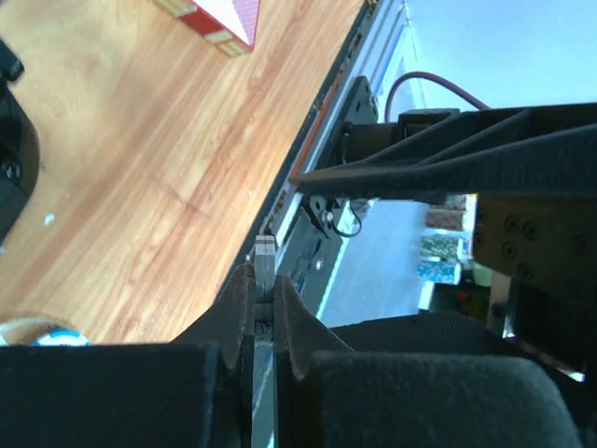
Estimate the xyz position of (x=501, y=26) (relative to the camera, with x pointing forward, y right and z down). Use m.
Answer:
(0.599, 0.290, -0.283)

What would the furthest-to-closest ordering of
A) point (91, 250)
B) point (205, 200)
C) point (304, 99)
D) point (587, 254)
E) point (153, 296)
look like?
point (304, 99) > point (205, 200) > point (153, 296) > point (91, 250) > point (587, 254)

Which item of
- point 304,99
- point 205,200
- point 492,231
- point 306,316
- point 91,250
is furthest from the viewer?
point 304,99

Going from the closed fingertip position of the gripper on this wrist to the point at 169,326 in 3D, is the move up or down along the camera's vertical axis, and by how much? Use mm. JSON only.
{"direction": "down", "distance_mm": 49}

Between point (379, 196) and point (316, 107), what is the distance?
31.3 centimetres

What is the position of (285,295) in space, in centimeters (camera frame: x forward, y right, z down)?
(11.1, -0.4, 2.0)

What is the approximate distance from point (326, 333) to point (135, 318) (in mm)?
191

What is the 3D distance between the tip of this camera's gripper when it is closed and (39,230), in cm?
12.3

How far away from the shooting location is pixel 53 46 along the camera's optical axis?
0.615 feet

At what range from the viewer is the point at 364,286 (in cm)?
56.2

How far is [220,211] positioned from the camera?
0.984ft

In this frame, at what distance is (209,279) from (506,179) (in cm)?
23.0

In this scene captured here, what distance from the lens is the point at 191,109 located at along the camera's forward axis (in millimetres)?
268

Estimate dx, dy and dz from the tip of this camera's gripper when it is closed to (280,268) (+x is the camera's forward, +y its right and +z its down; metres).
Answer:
(0.227, -0.005, 0.021)

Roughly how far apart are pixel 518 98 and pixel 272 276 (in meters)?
0.693

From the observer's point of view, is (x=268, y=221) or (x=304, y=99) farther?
(x=304, y=99)

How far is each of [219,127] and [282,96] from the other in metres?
0.090

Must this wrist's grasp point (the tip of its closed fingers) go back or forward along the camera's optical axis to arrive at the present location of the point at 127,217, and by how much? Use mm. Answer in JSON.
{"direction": "forward", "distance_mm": 82}

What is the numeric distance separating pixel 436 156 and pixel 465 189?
0.072 ft

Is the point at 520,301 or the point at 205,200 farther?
the point at 205,200

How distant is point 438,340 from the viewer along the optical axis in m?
0.151

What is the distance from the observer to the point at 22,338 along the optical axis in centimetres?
18.0

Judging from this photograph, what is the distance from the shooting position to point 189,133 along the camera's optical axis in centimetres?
26.8

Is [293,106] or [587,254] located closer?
[587,254]

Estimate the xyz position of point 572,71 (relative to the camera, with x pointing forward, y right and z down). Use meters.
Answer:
(0.612, 0.396, -0.221)

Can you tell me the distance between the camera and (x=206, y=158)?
0.284m

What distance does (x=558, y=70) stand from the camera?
62.0 cm
